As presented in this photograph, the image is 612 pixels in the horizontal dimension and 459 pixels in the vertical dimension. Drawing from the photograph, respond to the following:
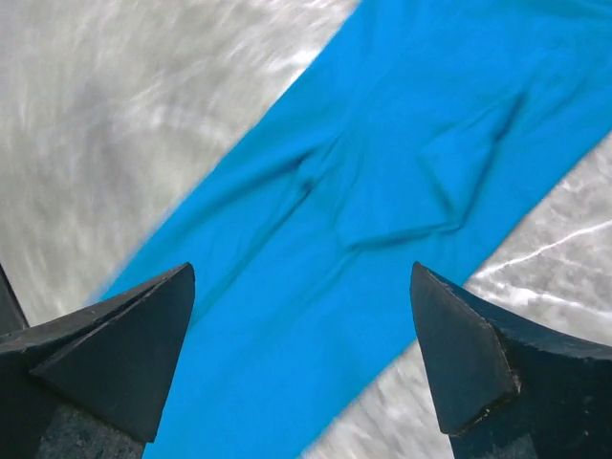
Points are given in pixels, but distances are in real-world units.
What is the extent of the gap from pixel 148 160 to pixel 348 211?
22.1cm

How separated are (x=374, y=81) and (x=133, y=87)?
0.262 m

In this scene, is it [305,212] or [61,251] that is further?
[61,251]

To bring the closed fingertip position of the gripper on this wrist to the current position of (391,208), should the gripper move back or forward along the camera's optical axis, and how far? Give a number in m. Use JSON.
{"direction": "forward", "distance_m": 0.166}

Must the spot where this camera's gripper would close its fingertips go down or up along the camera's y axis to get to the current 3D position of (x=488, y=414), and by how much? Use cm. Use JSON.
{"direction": "down", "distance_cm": 2.3}

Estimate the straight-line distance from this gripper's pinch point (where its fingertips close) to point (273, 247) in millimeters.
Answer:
199

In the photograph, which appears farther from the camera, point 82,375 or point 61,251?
point 61,251

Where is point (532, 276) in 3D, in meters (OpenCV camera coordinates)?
(0.169, 0.038, 0.289)

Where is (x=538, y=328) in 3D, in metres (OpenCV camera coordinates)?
(0.052, 0.023, 0.086)

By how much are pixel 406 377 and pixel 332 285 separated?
96mm

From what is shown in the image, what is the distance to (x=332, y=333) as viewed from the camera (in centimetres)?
32.4

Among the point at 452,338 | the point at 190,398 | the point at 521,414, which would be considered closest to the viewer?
the point at 521,414

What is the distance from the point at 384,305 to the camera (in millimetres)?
314

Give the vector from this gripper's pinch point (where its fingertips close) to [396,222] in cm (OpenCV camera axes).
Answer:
(7.4, -2.3, 16.5)

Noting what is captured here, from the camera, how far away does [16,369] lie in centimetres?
6.2

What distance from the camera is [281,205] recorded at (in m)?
0.346

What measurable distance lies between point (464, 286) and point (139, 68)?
0.396 m

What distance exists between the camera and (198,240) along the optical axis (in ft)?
1.194

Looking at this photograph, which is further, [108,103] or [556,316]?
[108,103]

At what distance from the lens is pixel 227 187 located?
35.9 centimetres

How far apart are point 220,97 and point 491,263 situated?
0.294 meters

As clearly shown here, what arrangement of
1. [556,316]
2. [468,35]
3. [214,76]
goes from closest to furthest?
[556,316], [468,35], [214,76]

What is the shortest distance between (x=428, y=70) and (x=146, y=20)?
310mm

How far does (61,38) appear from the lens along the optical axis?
0.440 meters

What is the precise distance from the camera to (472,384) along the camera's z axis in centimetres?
9.0

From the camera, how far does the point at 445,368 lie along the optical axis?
0.109m

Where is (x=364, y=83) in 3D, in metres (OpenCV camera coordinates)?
(0.045, -0.126, 0.329)
